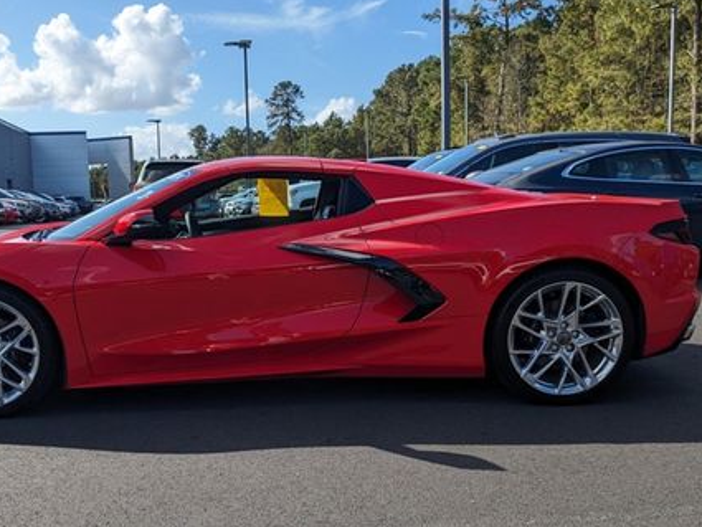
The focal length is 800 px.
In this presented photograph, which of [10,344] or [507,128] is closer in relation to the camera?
[10,344]

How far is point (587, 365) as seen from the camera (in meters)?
4.60

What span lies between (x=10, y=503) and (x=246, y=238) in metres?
1.84

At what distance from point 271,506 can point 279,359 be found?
1.28m

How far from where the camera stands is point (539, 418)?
4303 millimetres

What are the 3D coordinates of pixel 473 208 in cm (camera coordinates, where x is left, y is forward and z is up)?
(-68, 462, 30)

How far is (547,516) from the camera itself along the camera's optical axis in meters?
3.07

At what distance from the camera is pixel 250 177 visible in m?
4.52

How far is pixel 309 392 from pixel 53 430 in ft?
4.93

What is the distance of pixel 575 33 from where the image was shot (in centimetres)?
5154

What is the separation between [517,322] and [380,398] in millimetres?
874

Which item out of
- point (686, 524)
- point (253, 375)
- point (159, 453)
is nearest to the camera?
point (686, 524)

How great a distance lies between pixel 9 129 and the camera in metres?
56.6

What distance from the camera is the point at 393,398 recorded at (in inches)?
181

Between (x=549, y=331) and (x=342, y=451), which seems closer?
(x=342, y=451)

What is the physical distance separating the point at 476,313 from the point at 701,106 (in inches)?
1429

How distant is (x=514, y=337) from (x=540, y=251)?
1.62 feet

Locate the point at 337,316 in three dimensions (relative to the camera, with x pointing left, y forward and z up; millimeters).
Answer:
(73, 4305, -284)

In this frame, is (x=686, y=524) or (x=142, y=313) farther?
(x=142, y=313)

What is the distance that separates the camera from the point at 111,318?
408 centimetres

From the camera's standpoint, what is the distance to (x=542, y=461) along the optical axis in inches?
144

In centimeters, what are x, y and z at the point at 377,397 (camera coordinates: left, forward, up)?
(-15, 464, -77)

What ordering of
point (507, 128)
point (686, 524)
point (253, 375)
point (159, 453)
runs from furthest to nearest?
point (507, 128)
point (253, 375)
point (159, 453)
point (686, 524)
